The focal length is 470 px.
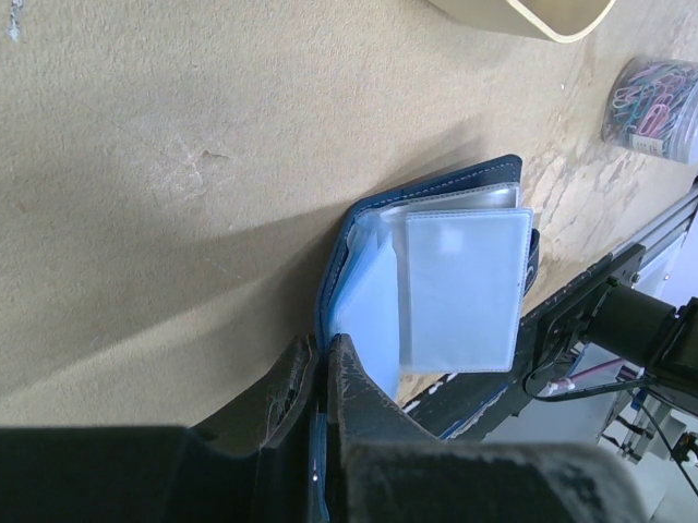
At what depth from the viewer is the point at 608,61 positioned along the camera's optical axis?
28.3 centimetres

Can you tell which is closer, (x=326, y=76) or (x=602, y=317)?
(x=326, y=76)

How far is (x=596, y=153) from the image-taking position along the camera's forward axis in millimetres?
329

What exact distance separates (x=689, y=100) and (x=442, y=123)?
0.18 m

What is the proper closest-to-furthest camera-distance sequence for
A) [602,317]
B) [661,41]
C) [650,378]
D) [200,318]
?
[200,318], [661,41], [650,378], [602,317]

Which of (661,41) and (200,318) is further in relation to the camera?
(661,41)

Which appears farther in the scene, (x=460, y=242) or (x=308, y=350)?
(x=460, y=242)

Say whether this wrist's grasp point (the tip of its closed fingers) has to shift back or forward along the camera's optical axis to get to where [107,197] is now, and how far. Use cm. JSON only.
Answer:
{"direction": "back", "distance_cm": 2.6}

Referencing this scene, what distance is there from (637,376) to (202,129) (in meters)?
0.45

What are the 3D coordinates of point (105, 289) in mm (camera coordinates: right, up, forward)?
(-69, -8, 132)

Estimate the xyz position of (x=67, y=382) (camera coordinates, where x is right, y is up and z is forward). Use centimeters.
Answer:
(-8.3, -3.6, 13.6)

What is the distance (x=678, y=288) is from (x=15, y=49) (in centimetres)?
78.5

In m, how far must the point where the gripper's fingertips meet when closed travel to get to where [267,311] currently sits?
0.04

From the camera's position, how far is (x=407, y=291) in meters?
0.20

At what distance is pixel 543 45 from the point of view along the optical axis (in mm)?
229

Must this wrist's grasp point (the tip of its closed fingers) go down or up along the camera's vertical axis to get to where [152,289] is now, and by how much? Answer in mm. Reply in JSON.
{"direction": "up", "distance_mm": 18}

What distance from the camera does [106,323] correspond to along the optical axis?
0.14 metres

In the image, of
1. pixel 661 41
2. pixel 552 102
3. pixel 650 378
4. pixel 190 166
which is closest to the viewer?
pixel 190 166

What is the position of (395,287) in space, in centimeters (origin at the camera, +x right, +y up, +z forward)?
(1.9, -1.0, 19.2)

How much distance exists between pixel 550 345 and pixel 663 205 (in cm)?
26.0

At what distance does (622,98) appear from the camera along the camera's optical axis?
30.1 cm

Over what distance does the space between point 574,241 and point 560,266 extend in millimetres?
23

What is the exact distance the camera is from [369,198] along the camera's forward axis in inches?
7.41

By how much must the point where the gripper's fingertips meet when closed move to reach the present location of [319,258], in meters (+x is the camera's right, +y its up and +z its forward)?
(-0.004, 0.027, 0.037)

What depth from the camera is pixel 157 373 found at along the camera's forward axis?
15.6 cm

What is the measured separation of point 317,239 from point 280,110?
52mm

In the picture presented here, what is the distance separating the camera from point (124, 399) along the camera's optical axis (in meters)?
0.15
